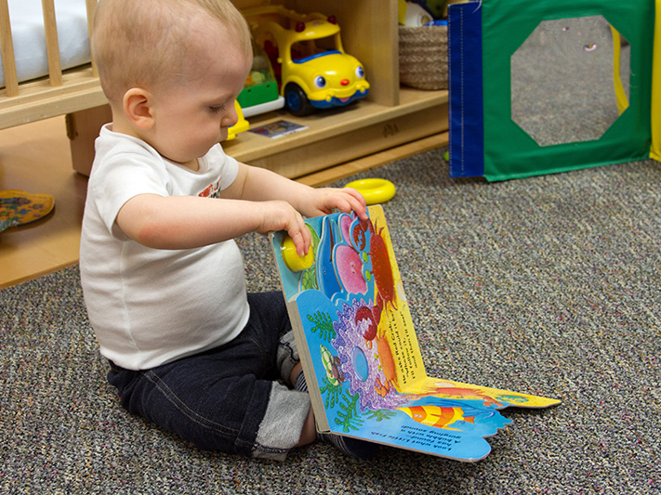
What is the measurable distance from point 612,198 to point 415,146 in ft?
1.55

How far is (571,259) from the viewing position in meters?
1.10

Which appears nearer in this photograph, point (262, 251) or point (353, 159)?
point (262, 251)

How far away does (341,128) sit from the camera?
149 centimetres

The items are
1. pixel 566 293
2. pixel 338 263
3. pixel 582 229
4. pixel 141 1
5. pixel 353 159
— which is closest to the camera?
pixel 141 1

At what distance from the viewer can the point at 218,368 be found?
76 centimetres

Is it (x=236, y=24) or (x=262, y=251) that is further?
(x=262, y=251)

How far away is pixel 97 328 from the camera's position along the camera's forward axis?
2.55 ft

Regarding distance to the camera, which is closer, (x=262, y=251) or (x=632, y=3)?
(x=262, y=251)

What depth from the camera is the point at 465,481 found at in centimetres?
68

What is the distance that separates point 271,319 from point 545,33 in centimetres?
102

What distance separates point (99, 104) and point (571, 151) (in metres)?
0.90

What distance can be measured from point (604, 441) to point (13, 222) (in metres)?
1.04

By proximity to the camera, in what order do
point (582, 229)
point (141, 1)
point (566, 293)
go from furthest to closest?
point (582, 229) > point (566, 293) > point (141, 1)

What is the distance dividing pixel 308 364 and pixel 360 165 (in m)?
0.92

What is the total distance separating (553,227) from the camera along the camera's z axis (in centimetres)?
120

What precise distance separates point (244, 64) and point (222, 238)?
0.17 m

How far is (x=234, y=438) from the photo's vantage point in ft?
2.34

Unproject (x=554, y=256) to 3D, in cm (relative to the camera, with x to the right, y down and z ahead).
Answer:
(34, 1, 111)

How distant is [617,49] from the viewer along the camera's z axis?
149 cm

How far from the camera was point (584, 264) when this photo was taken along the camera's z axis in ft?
3.56

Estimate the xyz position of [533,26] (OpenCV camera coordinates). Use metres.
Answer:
(0.38, -0.42, 1.38)

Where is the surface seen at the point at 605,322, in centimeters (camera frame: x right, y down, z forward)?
(35, 10, 93)
